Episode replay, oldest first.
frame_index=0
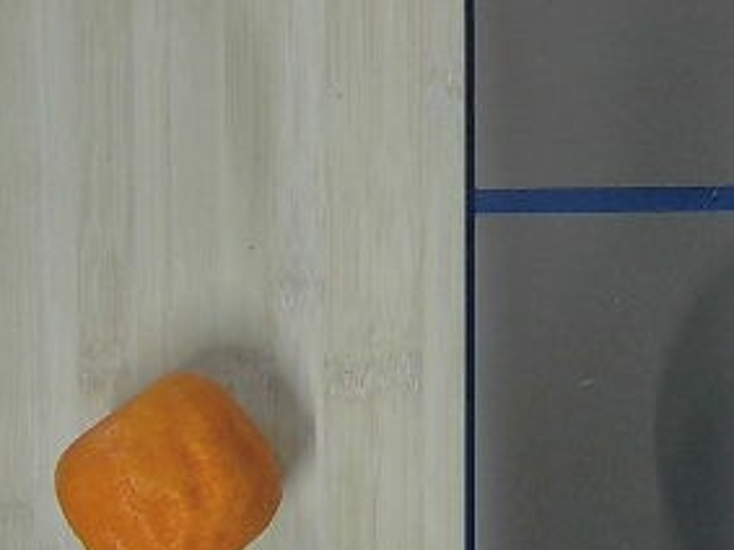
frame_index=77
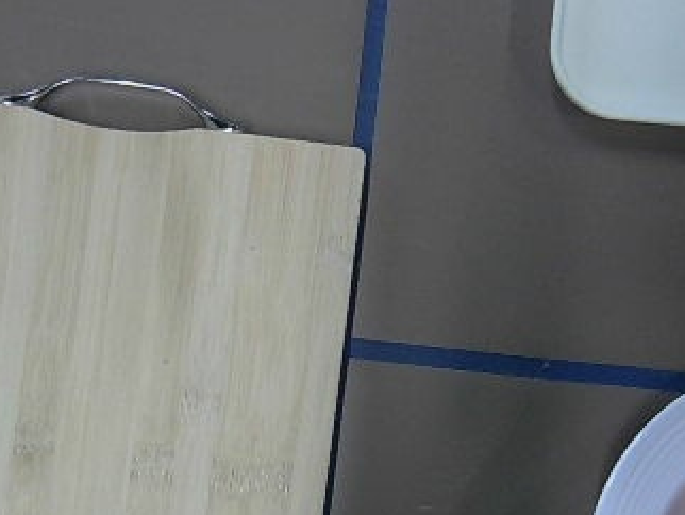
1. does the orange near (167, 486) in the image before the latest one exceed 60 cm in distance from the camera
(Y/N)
N
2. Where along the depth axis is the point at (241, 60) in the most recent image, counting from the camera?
approx. 48.6 cm
